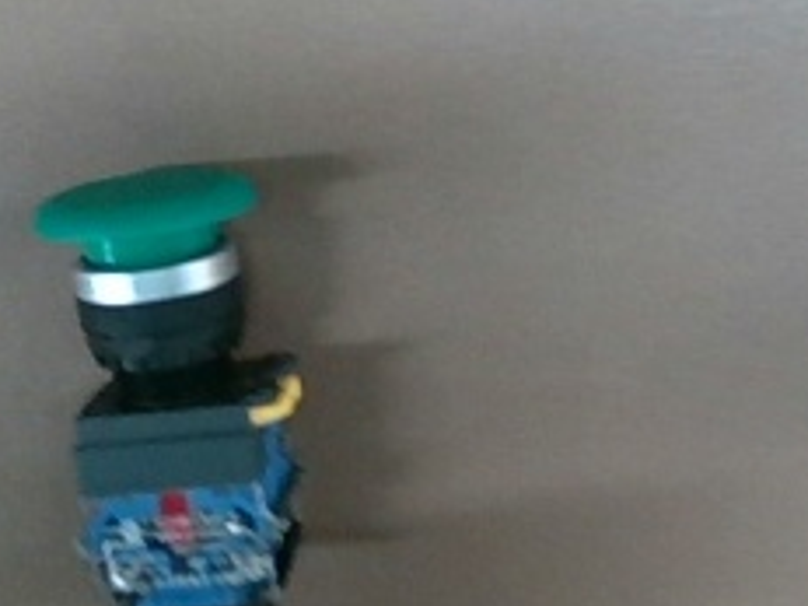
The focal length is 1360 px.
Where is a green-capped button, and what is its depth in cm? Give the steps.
Location: (155, 215)
Edge pixels: (36, 218), (232, 218)
Size in pixels = 232 - 36 = 196 px
Actual size ≈ 3.7 cm
Distance from the camera = focal length · actual size / size in pixels = 1360 · 3.7 / 196 = 25.7 cm
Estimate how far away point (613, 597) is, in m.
0.285
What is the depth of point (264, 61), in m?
0.265
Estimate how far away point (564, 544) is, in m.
0.283
